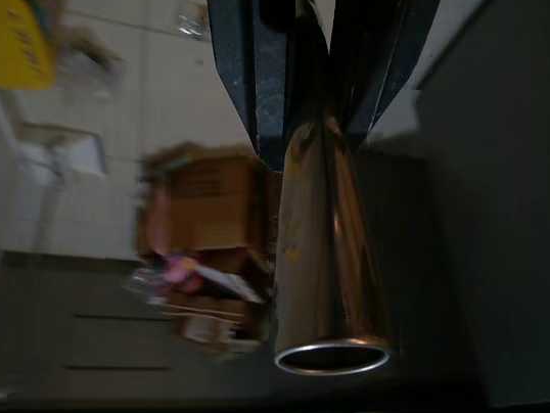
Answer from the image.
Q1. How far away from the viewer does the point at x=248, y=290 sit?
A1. 129.8 cm

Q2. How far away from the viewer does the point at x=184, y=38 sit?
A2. 98.6 cm

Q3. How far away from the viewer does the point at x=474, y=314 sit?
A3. 87.7 cm

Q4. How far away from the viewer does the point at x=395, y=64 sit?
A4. 7.5 cm

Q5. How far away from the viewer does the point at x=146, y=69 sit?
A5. 106.2 cm

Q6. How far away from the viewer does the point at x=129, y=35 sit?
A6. 97.2 cm

